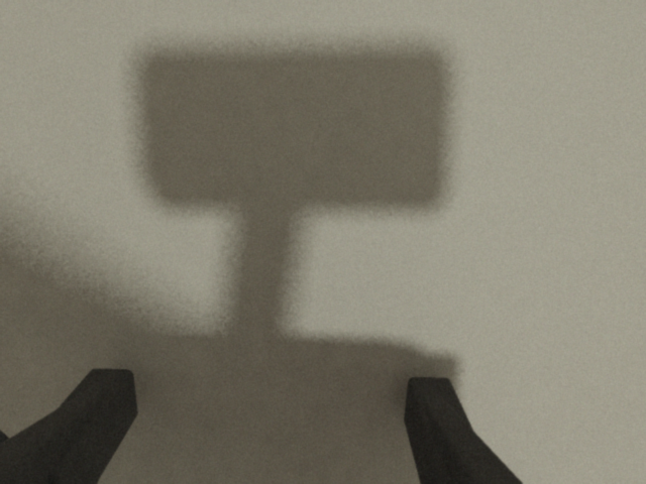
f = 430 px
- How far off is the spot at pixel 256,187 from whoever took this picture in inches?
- 3.9 inches
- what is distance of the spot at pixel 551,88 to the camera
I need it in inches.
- 3.6 inches
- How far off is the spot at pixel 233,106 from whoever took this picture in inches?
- 3.8 inches
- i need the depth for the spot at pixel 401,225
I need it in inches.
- 3.9 inches
